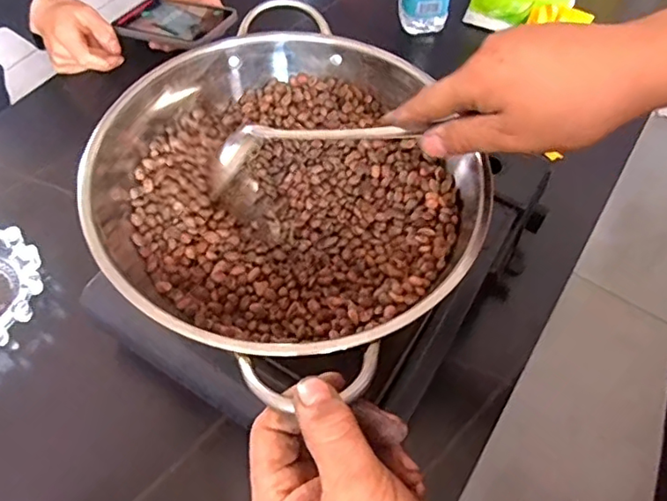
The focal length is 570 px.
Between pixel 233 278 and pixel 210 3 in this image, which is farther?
pixel 210 3

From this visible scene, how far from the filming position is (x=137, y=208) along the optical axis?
0.406 meters

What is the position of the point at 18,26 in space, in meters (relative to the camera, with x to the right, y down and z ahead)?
(-0.379, -0.270, 0.673)

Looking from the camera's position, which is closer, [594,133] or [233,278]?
[594,133]

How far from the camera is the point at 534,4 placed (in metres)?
0.671

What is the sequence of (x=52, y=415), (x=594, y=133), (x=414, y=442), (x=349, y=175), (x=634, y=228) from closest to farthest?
(x=594, y=133), (x=349, y=175), (x=414, y=442), (x=52, y=415), (x=634, y=228)

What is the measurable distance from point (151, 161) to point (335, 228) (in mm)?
145

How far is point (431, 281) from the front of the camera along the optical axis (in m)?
0.370

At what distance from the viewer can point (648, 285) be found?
134.2cm

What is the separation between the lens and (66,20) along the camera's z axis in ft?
1.996

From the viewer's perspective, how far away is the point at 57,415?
0.686 m

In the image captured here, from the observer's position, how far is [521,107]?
1.018 feet

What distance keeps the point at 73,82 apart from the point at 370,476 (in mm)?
612

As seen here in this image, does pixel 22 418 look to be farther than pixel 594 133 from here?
Yes

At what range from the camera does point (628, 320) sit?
103.4 centimetres

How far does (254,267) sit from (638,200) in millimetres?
1198

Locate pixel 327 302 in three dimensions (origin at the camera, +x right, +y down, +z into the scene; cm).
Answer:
(-0.4, 3.4, 37.9)

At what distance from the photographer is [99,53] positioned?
62.3 cm

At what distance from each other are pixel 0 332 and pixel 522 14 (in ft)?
2.127

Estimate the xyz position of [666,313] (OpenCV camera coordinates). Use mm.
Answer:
(771, 145, 1329)

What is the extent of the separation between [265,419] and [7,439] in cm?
50.6

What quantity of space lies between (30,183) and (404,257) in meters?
0.417

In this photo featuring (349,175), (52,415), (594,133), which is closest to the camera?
(594,133)
